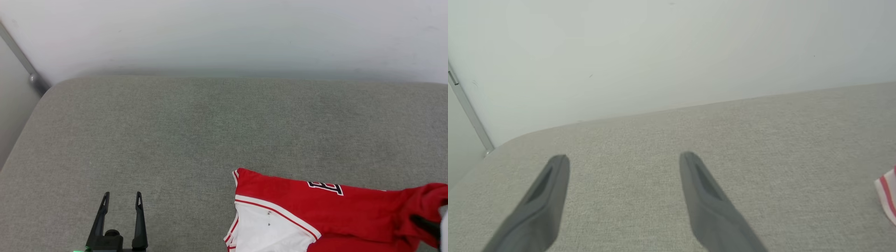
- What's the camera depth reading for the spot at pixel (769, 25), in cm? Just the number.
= 61.0
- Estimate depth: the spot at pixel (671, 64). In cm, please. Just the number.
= 65.1
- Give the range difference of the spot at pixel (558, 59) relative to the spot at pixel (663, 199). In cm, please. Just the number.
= 36.3
